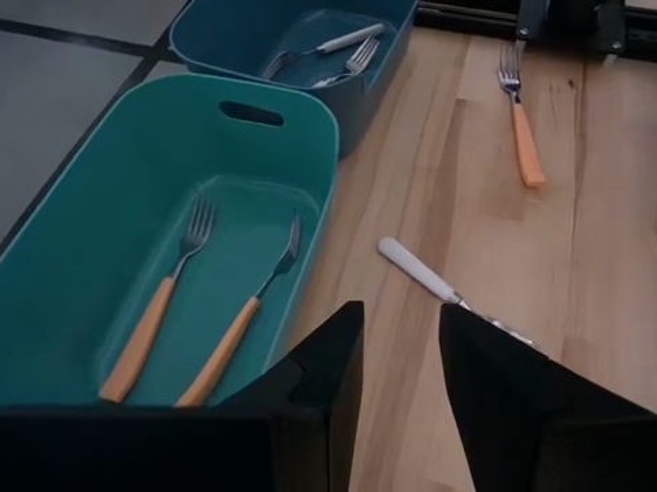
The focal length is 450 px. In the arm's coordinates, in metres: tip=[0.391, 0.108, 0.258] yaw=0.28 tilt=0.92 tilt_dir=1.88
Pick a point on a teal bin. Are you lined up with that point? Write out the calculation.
Teal bin: at (222, 138)
Spot straight below the gripper: (400, 466)
Error right in the image ≈ -0.157 m
Error up in the image ≈ 0.271 m
Image right, in the arm's axes = (cos(yaw), sin(yaw)) = (cos(0.28), sin(0.28)) = (0.961, 0.276)
Image up, in the arm's axes = (-sin(yaw), cos(yaw)) = (-0.276, 0.961)
Move = error right × image right + error up × image up = -0.157 × (0.961, 0.276) + 0.271 × (-0.276, 0.961) = (-0.226, 0.217) m
Target = tip + move = (0.391, 0.108) + (-0.226, 0.217) = (0.165, 0.325) m
Length of the move = √((-0.226)² + 0.217²) = 0.313 m
Lined up (within 0.02 m)? 0.313 ≥ 0.02, so no
